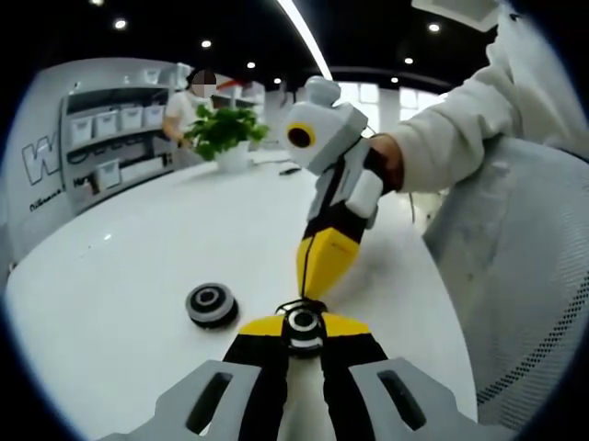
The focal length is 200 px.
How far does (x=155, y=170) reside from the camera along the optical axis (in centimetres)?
196.2

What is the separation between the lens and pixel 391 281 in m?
0.177

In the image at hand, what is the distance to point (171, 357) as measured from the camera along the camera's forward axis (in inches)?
3.84

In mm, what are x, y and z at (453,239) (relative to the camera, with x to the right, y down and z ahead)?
(218, 19, 215)

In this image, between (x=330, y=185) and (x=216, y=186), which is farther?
(x=216, y=186)

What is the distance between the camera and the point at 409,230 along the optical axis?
0.274 m

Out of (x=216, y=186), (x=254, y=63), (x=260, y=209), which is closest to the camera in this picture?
(x=260, y=209)

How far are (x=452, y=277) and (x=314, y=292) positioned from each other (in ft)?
0.713

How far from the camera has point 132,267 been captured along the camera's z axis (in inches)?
7.45

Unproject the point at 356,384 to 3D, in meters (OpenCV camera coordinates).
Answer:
(0.018, 0.050, 0.045)

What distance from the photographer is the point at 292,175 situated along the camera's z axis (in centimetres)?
62.6

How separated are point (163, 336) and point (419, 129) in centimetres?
33.8

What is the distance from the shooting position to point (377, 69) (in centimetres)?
312.3

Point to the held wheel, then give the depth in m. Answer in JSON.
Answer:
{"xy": [304, 320], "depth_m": 0.126}

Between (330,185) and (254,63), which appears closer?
(330,185)

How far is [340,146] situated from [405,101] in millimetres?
5654

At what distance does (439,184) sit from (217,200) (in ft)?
1.415

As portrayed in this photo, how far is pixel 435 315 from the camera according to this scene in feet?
0.422
